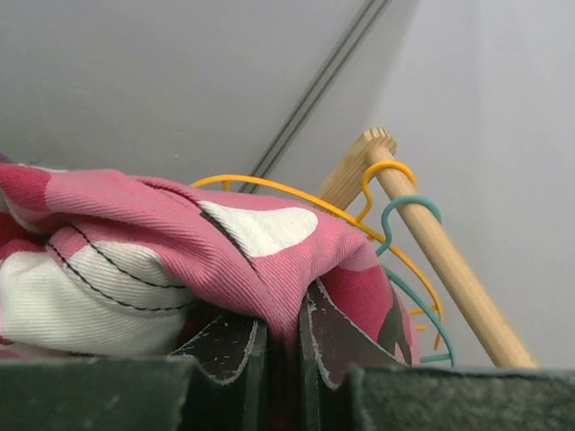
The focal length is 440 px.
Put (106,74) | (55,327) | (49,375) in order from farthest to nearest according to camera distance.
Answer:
1. (106,74)
2. (55,327)
3. (49,375)

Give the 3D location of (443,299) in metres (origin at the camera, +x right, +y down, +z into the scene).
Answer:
(0.261, 0.141, 0.721)

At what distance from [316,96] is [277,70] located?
0.110 meters

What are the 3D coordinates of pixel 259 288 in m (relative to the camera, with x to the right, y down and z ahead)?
(-0.006, 0.016, 0.098)

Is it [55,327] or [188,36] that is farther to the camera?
[188,36]

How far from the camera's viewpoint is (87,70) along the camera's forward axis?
732 mm

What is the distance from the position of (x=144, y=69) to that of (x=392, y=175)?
52.5cm

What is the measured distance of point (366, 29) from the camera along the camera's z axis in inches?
34.43

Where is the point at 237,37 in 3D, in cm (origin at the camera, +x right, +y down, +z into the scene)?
(-9.2, -32.6, 80.3)

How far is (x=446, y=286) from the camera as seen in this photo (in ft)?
1.245

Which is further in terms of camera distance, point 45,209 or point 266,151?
point 266,151

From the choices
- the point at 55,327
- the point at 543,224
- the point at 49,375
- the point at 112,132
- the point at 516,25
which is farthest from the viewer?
the point at 112,132

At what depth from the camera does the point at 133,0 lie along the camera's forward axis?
2.235 feet

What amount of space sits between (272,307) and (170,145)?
2.864ft

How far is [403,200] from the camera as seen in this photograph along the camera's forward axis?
0.431 m

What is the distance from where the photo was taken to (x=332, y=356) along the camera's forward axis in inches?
2.99

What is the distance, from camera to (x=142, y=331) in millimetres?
101

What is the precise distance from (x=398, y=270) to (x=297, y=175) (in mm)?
338

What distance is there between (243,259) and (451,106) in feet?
2.361

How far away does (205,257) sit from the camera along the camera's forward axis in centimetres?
9.8

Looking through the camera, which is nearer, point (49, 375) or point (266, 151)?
point (49, 375)

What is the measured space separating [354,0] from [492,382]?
0.932 metres

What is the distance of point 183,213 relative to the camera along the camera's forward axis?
10.7 cm
